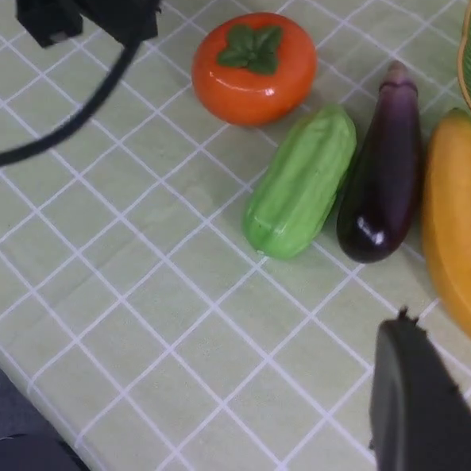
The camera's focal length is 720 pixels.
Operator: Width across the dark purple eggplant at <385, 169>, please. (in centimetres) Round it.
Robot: I'd put it at 4 cm.
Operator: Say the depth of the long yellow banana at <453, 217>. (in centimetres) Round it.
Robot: I'd say 45 cm.
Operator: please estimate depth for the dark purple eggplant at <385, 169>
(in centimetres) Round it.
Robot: Close to 46 cm.
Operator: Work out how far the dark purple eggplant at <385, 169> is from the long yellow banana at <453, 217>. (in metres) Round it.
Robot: The distance is about 0.05 m.
